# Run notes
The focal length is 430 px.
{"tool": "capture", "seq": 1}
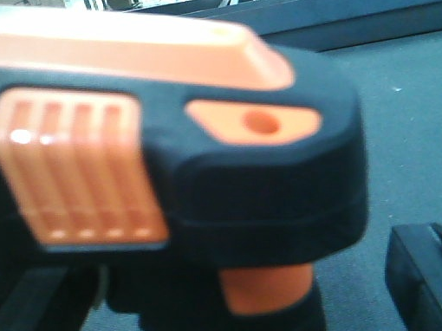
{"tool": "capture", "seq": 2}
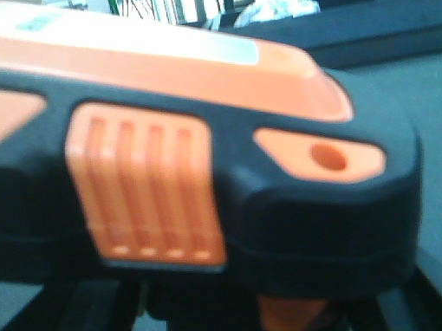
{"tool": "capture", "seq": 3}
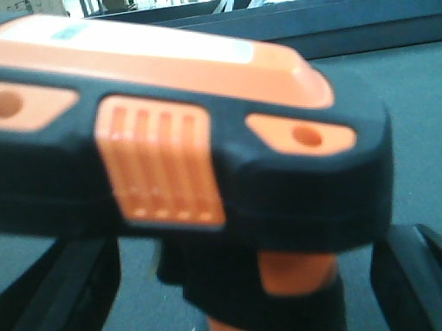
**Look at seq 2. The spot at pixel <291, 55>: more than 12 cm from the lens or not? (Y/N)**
N.

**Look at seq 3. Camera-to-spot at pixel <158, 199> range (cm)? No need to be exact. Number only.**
7

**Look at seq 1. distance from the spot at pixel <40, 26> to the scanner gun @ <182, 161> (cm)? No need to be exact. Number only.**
4

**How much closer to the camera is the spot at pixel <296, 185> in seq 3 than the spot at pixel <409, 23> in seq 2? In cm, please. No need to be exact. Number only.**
55

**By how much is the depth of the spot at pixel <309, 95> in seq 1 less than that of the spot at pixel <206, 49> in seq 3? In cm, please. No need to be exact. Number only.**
2

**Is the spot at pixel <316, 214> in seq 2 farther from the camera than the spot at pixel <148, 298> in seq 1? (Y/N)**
N.

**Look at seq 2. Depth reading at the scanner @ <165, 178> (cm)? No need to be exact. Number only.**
6

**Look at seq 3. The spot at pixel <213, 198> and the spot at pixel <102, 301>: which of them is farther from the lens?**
spot at pixel <102, 301>

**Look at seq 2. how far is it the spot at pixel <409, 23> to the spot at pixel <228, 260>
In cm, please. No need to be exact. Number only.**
66

